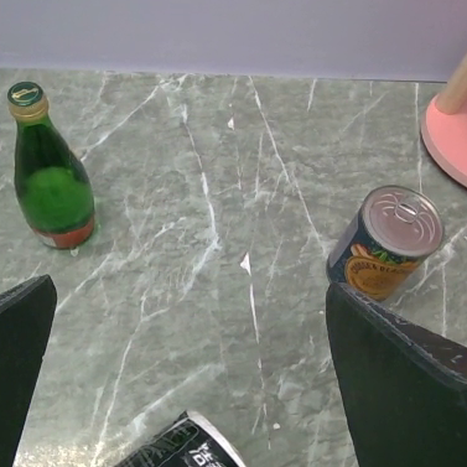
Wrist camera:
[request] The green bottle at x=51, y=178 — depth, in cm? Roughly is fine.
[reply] The camera sees the green bottle at x=51, y=178 at a depth of 41 centimetres.
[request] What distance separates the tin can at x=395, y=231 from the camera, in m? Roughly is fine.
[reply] The distance between the lens and the tin can at x=395, y=231 is 0.42 metres.
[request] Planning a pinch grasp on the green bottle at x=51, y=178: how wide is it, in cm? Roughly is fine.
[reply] The real-world width of the green bottle at x=51, y=178 is close to 5 centimetres.
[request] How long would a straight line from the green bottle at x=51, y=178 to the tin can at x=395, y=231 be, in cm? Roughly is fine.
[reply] The green bottle at x=51, y=178 and the tin can at x=395, y=231 sit about 30 centimetres from each other.
